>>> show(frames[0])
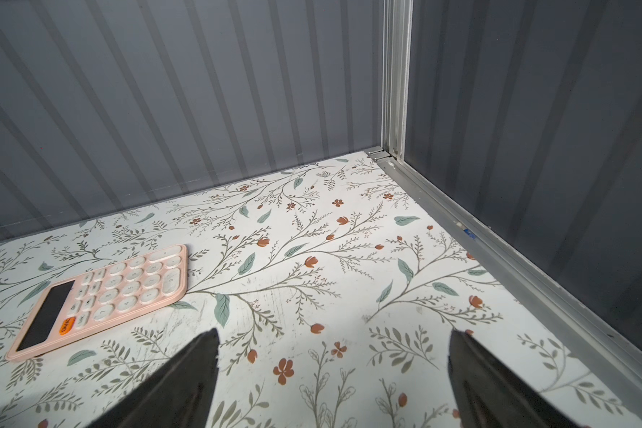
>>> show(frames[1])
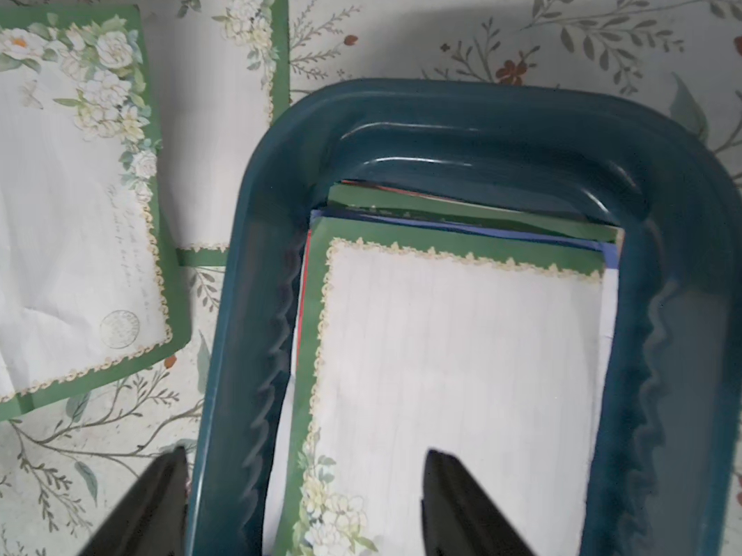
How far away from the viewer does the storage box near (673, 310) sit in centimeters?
16.1
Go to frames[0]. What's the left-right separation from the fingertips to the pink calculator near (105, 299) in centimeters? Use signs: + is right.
-23.7
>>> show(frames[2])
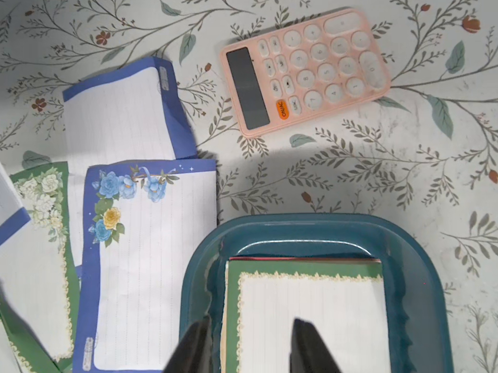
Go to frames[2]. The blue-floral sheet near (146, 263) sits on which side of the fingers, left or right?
left
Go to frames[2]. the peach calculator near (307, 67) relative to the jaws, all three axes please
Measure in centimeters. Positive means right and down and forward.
[+4.5, -2.5, +23.2]
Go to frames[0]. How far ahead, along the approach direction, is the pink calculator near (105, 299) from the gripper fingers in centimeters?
11.8
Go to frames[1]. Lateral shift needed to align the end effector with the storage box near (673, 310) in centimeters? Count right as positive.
+12.4
